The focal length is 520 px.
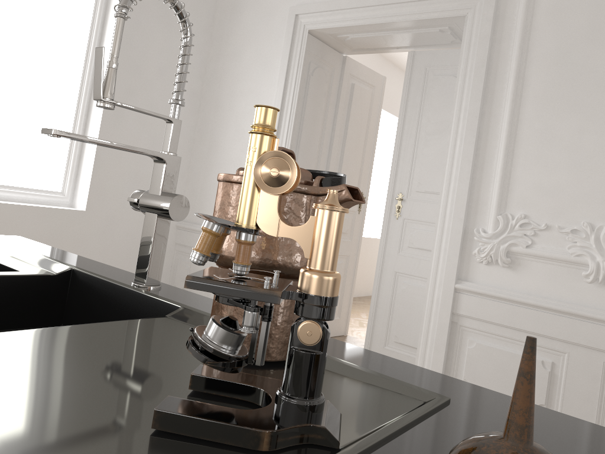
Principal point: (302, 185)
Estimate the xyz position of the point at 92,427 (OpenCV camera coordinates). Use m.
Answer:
(-0.17, 0.20, 0.43)

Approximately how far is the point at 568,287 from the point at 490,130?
96 centimetres

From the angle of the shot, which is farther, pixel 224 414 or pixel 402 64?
pixel 402 64

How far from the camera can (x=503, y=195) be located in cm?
294

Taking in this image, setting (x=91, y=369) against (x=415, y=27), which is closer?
(x=91, y=369)

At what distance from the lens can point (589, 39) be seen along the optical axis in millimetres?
2799

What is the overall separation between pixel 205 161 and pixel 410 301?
1.99 m

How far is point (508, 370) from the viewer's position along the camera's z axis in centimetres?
281

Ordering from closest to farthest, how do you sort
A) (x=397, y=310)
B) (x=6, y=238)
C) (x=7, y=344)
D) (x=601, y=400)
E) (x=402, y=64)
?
(x=7, y=344), (x=6, y=238), (x=601, y=400), (x=397, y=310), (x=402, y=64)

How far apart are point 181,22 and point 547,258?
2414 mm

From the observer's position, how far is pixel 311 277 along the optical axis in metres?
0.48

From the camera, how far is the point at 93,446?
15.7 inches

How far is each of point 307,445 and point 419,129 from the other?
3.63 meters

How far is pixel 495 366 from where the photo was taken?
2.85m

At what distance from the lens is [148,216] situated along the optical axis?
103cm

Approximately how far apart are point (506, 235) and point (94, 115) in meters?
2.92

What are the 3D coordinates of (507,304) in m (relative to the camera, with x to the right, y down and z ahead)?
(1.12, 0.65, 2.85)

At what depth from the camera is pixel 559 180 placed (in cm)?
280

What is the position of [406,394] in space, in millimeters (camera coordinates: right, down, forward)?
(125, 252, 628)

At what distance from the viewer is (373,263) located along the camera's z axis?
7426 millimetres

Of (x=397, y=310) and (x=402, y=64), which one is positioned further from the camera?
(x=402, y=64)

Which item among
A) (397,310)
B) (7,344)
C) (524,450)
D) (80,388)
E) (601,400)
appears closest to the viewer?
(524,450)

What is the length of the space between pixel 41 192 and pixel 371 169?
8.94 feet
